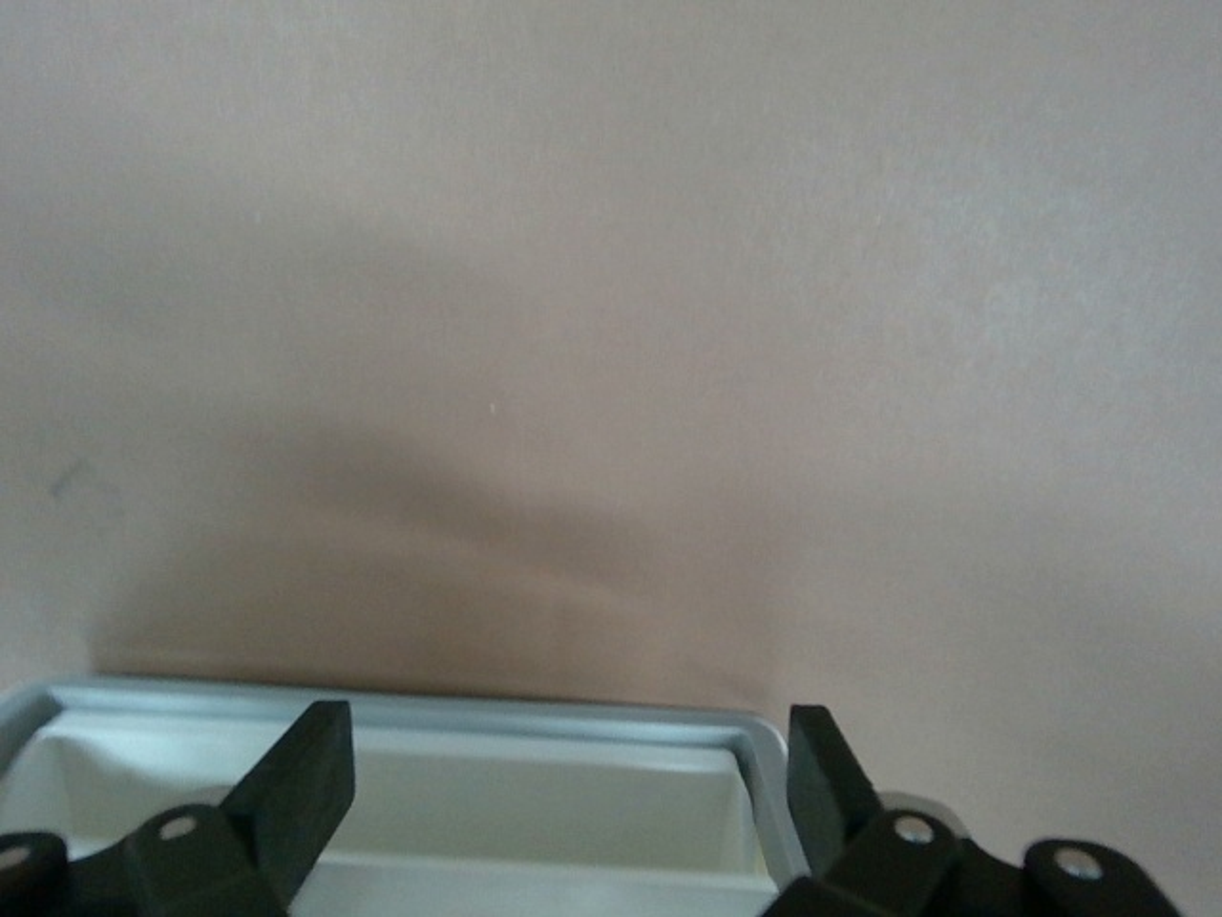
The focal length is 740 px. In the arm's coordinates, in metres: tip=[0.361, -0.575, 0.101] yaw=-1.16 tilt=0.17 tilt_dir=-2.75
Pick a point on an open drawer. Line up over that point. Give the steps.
Open drawer: pixel (401, 723)
Spot straight below the gripper: (589, 560)
Error right in the image ~ -0.071 m
Error up in the image ~ -0.057 m
Image right, in the arm's axes = (cos(yaw), sin(yaw)) = (cos(-1.16), sin(-1.16)) = (0.399, -0.917)
Image up, in the arm's axes = (-sin(yaw), cos(yaw)) = (0.917, 0.399)
Move = error right * image right + error up * image up = -0.071 * (0.399, -0.917) + (-0.057) * (0.917, 0.399) = (-0.081, 0.042) m
Goal = tip + move = (0.361, -0.575) + (-0.081, 0.042) = (0.280, -0.533) m
Distance to move = sqrt((-0.081)**2 + 0.042**2) = 0.091 m
Lined up to begin with (within 0.02 m)? 0.091 >= 0.02, so no
